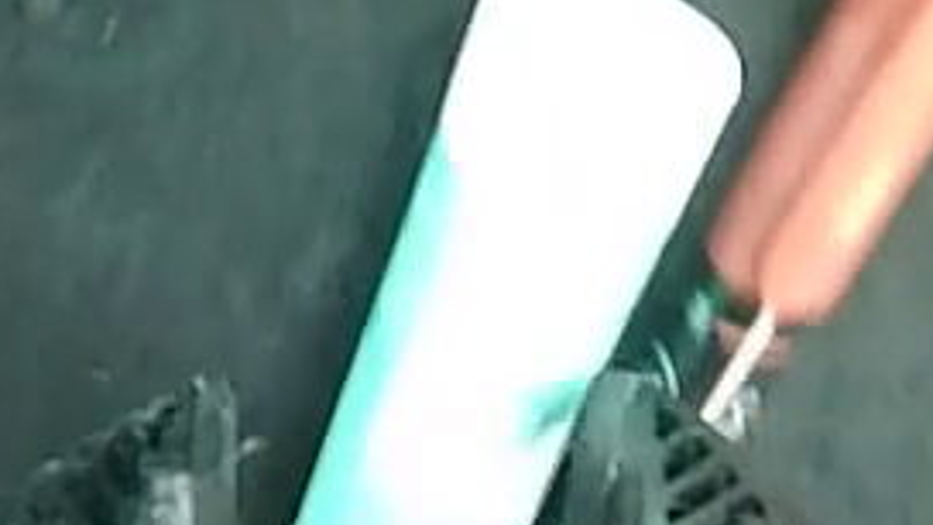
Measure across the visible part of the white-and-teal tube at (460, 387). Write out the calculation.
Real size ≈ 2.1 cm
Endpoints: (359, 344), (571, 435)
Size in pixels = √((571 − 359)² + (435 − 344)²) = 231 px
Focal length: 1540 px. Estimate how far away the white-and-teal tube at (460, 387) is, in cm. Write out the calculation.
Distance from the camera = focal length × real size ÷ size in pixels = 1540 × 2.1 ÷ 231 = 14.0 cm
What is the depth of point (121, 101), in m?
0.14
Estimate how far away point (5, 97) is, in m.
0.14
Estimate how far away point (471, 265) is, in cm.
13.0
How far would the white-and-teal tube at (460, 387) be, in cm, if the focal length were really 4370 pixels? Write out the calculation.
Distance from the camera = focal length × real size ÷ size in pixels = 4370 × 2.1 ÷ 231 = 39.7 cm
